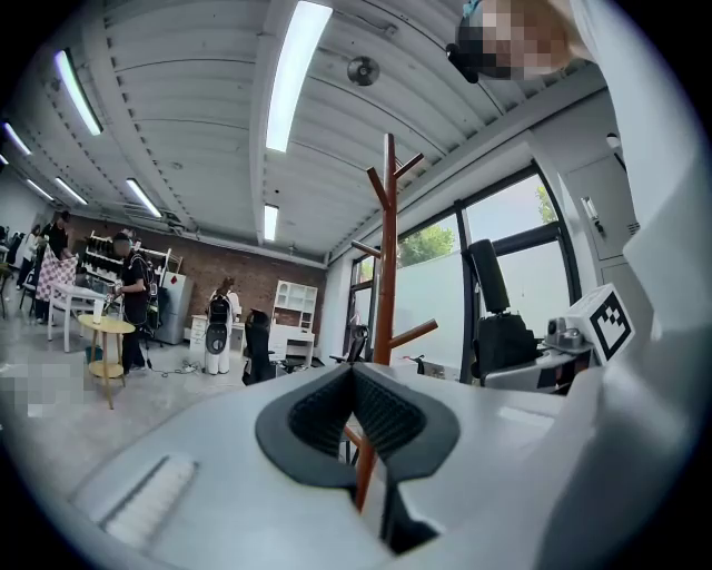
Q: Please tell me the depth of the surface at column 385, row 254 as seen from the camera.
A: 32.4 centimetres.
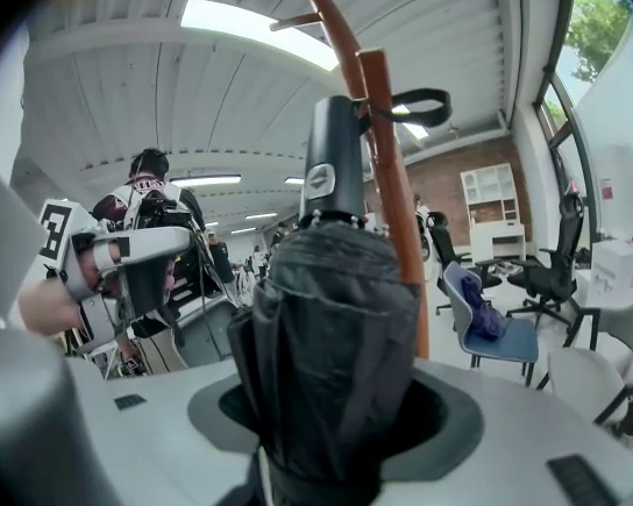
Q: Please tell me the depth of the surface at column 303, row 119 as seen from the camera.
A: 232.5 centimetres.
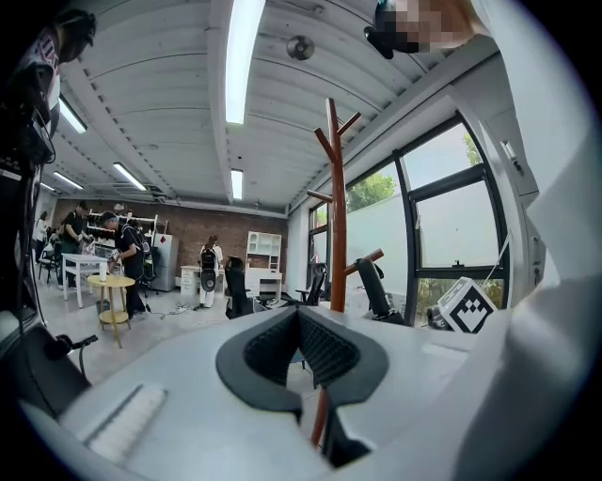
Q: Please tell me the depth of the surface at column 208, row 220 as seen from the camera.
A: 400.6 centimetres.
